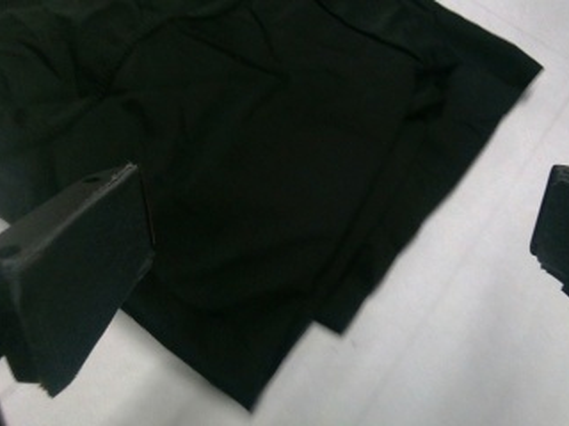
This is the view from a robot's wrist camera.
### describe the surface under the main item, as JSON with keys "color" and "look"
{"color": "white", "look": "flat with faint lines"}

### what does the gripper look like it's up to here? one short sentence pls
It looks like it's handling a piece of black fabric, maybe to pick it up or fold it.

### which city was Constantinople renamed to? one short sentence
Constantinople is now called Istanbul.

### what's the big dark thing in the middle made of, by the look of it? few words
thin black fabric

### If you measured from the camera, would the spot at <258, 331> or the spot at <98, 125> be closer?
the spot at <258, 331>

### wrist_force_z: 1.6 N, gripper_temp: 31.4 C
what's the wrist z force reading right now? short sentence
The wrist z force reads 1.6 N.

